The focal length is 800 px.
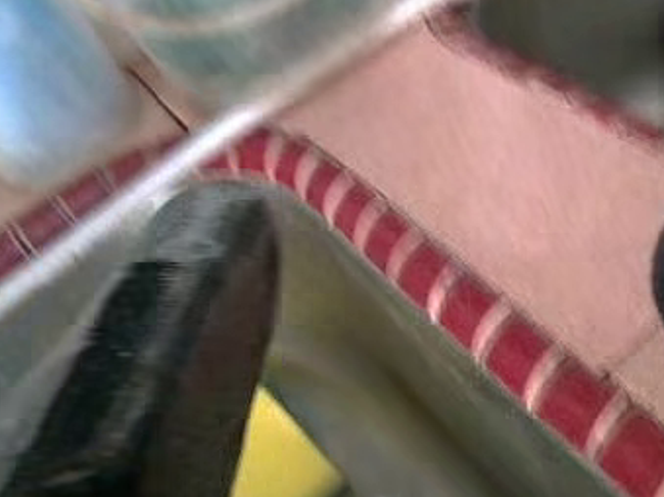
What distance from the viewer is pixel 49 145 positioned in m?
0.306

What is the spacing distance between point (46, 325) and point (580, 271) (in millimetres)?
202

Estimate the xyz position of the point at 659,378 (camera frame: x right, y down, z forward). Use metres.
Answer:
(0.074, 0.030, 0.176)

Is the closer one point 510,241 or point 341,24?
point 510,241

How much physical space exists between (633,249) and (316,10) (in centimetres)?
14.0

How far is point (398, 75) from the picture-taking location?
0.287 metres

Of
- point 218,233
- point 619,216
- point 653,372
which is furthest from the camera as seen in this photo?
point 619,216

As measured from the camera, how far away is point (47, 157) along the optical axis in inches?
12.14

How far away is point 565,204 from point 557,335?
44 mm

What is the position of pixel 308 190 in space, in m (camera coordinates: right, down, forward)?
(-0.008, -0.020, 0.271)

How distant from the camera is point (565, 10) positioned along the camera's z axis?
35.7 centimetres

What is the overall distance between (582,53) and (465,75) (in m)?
0.139

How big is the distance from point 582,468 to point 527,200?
0.078 m

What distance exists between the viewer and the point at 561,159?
0.757 ft

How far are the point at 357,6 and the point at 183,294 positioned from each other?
0.762 ft

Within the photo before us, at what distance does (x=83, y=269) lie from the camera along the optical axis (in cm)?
30.2

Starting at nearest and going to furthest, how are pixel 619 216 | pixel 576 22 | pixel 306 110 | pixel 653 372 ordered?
pixel 653 372 → pixel 619 216 → pixel 306 110 → pixel 576 22

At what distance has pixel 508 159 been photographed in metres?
0.239

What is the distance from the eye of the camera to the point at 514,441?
0.726 feet

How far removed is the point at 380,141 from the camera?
0.876ft

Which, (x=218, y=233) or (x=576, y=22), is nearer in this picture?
(x=218, y=233)

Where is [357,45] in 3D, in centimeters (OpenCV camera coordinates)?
(1.0, -7.7, 29.4)

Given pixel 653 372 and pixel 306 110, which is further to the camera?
pixel 306 110
